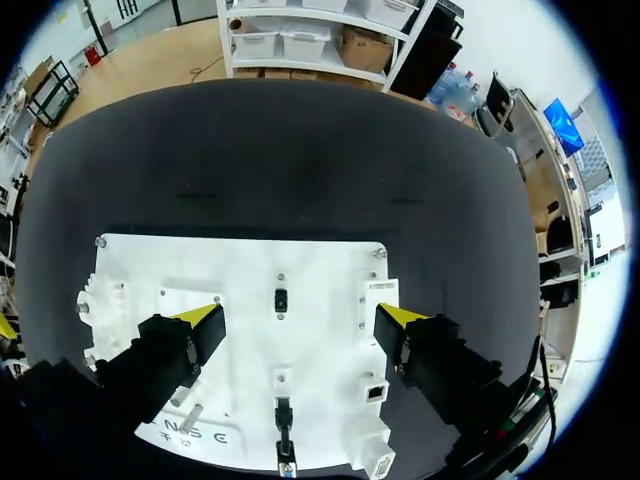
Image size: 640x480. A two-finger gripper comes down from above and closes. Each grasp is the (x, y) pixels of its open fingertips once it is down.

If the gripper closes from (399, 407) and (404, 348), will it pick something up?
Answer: No

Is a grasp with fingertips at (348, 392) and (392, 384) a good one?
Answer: Yes

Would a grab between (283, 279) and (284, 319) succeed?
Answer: Yes

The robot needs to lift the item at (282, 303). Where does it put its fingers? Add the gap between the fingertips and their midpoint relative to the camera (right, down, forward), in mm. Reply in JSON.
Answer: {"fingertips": [[261, 299], [300, 300]], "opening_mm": 30, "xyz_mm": [-21, 50, 156]}

